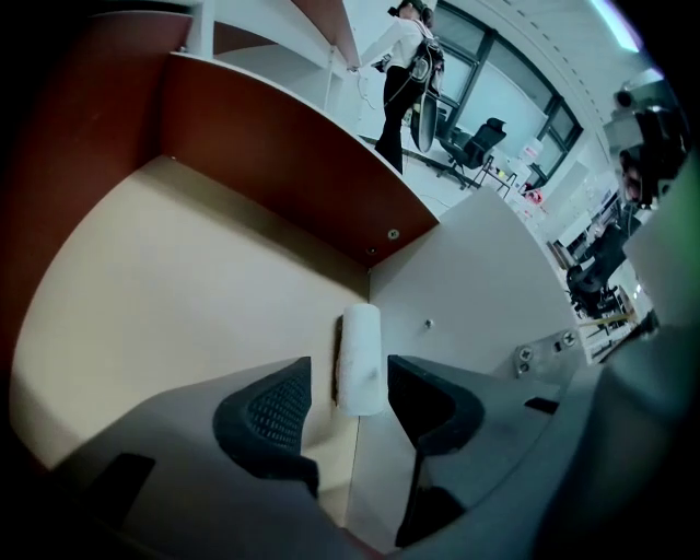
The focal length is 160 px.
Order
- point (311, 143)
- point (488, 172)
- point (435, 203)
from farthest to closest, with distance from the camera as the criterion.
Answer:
point (488, 172)
point (435, 203)
point (311, 143)

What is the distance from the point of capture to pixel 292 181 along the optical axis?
0.421ft

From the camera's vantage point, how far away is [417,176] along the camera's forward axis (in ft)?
5.777

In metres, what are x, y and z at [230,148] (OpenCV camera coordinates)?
(-0.100, -0.108, 0.098)

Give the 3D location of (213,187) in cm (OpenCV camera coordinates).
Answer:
(-13.1, -8.6, 11.9)

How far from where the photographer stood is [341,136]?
0.098m

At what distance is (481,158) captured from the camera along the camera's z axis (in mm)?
1605

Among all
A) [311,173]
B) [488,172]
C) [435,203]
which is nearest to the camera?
[311,173]

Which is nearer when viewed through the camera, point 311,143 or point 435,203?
point 311,143

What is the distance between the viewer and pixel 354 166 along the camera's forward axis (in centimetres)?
11.8

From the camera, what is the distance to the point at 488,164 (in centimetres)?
178.6

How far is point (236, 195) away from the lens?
0.133 meters

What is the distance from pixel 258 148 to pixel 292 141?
30 mm

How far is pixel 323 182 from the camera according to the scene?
0.130m

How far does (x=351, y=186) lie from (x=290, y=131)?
6.6 cm

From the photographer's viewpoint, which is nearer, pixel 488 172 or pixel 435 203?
pixel 435 203

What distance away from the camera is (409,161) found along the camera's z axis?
2092 mm

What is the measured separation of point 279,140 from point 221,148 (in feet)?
0.179

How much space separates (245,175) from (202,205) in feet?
0.154

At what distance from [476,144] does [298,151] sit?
2689 mm

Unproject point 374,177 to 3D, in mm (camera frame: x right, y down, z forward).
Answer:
(20, -84, 125)

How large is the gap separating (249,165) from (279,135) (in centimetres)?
3.9
